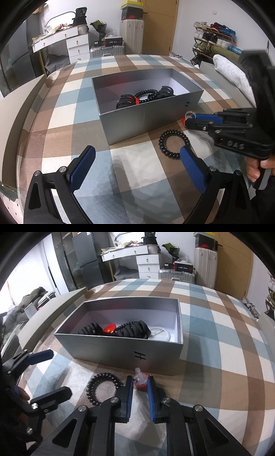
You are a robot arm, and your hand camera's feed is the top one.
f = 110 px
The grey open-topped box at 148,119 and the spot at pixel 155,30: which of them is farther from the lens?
Looks like the spot at pixel 155,30.
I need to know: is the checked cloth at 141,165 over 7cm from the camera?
yes
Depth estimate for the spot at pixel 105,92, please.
19.1cm.
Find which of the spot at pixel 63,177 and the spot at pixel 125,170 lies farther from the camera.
The spot at pixel 125,170 is deeper.
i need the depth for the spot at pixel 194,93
Approximately 15.5cm.
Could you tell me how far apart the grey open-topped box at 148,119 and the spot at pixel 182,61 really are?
I get 54.2cm.
